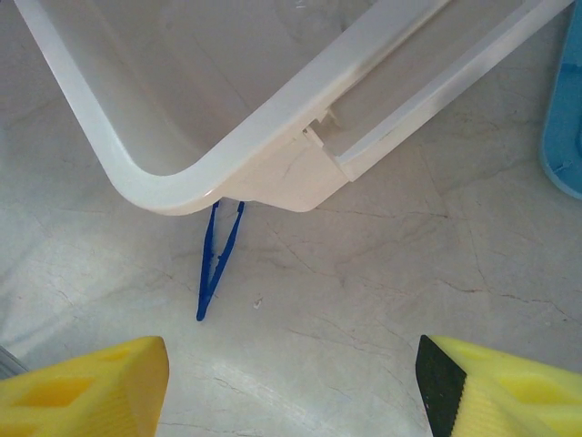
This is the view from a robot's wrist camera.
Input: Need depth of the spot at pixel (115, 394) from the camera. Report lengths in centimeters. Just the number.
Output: 6.7
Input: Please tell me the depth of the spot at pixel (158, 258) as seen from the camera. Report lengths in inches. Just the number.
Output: 13.1
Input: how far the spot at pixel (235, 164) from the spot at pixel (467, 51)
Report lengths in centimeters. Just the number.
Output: 8.1
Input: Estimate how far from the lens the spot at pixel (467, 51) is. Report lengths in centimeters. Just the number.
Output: 11.0
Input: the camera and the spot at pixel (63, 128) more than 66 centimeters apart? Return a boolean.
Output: false
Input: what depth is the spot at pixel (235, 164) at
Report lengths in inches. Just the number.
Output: 4.8
